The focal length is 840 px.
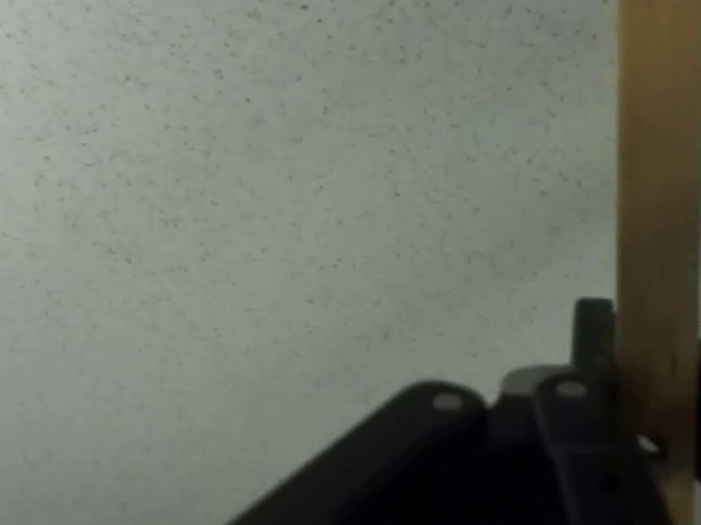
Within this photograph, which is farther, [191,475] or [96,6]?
[191,475]

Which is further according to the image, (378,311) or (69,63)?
(378,311)

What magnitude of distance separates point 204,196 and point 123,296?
0.07 metres

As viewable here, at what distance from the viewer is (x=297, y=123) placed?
34.4 centimetres

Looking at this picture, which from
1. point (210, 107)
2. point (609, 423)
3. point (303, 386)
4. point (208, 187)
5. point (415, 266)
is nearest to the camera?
point (609, 423)

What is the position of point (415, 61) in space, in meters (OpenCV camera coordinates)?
(0.026, -0.078, 0.323)

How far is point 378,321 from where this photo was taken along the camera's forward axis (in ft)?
1.43

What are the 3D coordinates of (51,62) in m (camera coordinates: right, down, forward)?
(-0.107, -0.073, 0.321)

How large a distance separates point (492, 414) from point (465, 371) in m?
0.35

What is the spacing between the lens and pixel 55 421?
19.04 inches

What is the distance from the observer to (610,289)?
1.394ft

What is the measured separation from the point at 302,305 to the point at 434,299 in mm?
66

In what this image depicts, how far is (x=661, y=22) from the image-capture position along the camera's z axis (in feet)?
0.36

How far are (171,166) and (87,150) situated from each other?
0.03 m

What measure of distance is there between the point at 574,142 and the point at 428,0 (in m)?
0.10

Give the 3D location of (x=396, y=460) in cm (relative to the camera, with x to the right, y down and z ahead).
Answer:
(0.6, 2.6, 11.0)

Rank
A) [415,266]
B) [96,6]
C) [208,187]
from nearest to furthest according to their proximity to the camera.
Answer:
1. [96,6]
2. [208,187]
3. [415,266]

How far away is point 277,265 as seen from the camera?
1.324 feet

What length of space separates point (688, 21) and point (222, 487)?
1.583ft

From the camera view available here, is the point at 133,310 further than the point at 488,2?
Yes

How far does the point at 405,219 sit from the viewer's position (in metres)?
0.38

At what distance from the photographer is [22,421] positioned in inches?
18.97

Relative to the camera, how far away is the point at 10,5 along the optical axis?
304 millimetres
